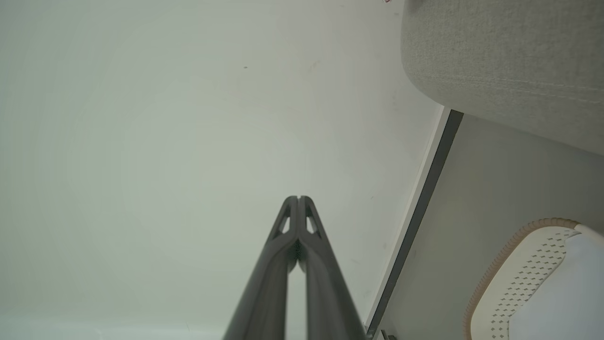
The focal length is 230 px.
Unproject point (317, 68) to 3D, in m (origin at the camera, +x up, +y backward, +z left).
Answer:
(0.290, -0.558, -0.039)

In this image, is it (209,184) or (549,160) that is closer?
(549,160)

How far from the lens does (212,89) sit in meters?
0.568

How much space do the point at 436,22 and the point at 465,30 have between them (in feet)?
0.163

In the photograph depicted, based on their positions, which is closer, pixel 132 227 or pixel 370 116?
pixel 370 116

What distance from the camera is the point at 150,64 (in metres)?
0.537

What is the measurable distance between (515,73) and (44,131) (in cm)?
95.3

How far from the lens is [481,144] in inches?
22.66

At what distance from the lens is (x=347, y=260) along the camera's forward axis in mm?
846

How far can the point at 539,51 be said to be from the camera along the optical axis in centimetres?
14.6

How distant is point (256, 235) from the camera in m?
0.775

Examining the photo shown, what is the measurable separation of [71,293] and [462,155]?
1438 millimetres

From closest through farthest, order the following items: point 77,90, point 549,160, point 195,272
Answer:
1. point 549,160
2. point 77,90
3. point 195,272

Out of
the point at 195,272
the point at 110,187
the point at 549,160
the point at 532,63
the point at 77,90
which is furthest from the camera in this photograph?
the point at 195,272

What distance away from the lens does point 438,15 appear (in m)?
0.234

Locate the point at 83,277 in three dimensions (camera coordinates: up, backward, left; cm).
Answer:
(-32.7, -81.1, 79.7)

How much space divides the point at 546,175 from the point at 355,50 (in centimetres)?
47.4

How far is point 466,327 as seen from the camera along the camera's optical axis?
0.403 metres

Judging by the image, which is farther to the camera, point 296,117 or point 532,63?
point 296,117

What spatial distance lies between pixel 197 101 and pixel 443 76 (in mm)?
540

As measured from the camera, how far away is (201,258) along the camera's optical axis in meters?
0.807

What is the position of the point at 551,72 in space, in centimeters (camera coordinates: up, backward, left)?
(7.8, -14.4, -16.9)

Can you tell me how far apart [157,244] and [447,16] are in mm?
912
